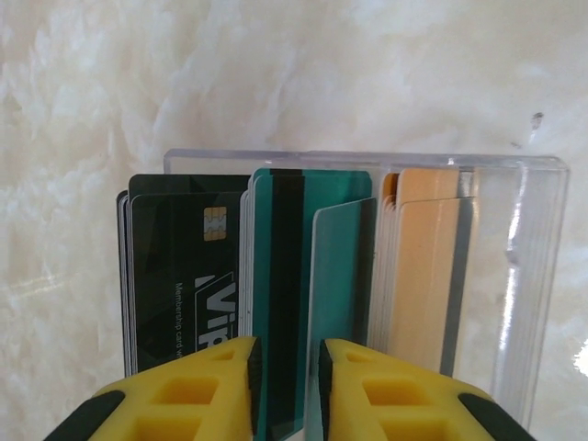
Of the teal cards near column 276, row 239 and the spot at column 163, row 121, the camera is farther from the spot at column 163, row 121.
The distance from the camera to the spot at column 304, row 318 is 10.9 centimeters.
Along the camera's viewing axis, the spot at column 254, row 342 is 8.6 centimeters out.
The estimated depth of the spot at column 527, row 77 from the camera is 12.2 centimeters.
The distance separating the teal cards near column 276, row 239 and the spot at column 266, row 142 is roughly 8.1 centimeters.
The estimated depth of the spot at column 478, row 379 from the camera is 13.8 centimeters.
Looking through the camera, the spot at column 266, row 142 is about 16.8 centimeters away.
